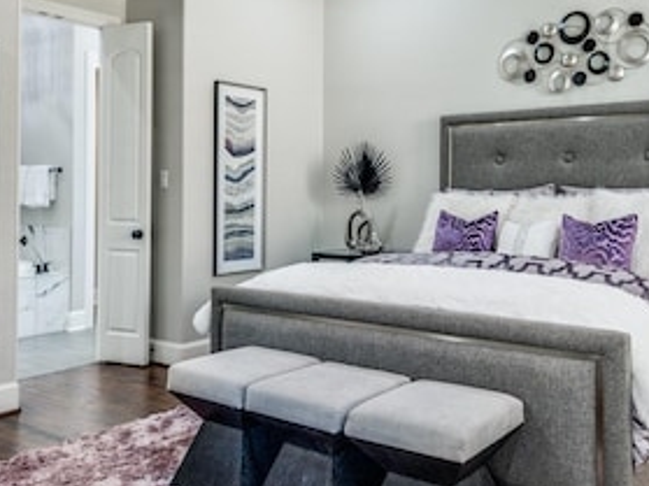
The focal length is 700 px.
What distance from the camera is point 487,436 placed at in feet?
6.85

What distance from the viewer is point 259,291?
10.8 feet

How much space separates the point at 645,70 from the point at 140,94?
11.0 feet

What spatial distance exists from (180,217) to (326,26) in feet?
6.81

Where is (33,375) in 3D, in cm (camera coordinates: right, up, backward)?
(-184, -85, -487)

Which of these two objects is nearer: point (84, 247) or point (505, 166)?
point (505, 166)

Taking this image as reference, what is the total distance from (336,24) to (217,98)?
1332 mm

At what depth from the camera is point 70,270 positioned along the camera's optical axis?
262 inches

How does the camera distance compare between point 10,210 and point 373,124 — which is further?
point 373,124

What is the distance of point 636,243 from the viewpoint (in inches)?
137

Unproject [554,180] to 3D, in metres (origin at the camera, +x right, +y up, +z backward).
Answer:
(1.49, 0.41, -4.35)

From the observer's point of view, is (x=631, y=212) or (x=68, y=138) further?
(x=68, y=138)

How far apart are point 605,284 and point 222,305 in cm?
176

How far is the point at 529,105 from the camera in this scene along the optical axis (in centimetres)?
459

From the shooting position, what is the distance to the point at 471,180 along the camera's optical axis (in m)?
4.78

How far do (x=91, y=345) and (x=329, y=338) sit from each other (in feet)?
11.4

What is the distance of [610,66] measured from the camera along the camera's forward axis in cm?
418

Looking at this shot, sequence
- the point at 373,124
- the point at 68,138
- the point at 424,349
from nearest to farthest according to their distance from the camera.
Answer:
the point at 424,349 < the point at 373,124 < the point at 68,138

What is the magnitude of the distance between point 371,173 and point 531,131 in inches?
54.2

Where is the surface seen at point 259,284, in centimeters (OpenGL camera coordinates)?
(-29, -19, -340)

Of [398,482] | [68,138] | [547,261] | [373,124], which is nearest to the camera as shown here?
[398,482]

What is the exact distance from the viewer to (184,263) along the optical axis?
16.3 feet

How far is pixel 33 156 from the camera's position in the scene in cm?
697
